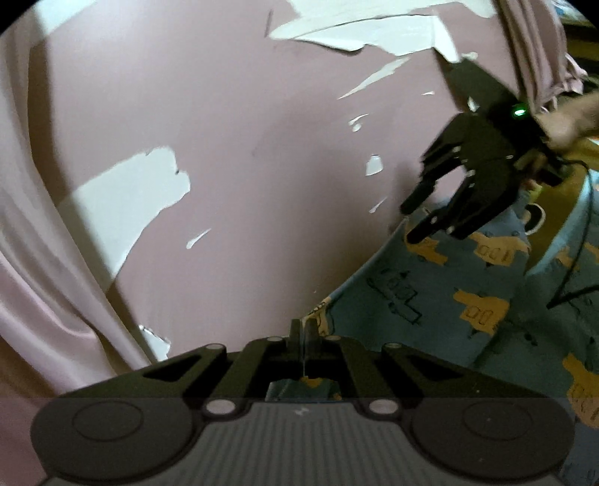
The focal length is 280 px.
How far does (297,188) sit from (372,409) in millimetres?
294

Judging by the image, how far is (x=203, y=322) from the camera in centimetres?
33.1

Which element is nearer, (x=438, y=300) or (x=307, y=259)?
(x=438, y=300)

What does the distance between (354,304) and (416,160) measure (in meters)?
0.258

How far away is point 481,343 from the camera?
7.39 inches

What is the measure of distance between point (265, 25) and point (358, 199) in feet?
0.849

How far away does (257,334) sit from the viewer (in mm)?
375

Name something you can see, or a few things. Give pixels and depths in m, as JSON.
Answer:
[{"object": "blue pants", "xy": [431, 310], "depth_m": 0.236}]

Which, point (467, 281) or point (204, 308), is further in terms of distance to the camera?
point (204, 308)

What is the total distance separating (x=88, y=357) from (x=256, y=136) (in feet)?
0.951

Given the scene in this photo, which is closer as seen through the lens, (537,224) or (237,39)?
(237,39)

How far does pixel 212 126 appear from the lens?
0.257 metres

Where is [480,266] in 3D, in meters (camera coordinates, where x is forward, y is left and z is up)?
(0.242, -0.179, -0.013)

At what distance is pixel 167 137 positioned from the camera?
0.239 meters

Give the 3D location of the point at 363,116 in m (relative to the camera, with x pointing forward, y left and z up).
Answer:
(0.328, -0.078, 0.181)

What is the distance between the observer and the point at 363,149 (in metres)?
0.347

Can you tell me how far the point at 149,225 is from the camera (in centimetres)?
26.2

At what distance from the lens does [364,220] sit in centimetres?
39.0
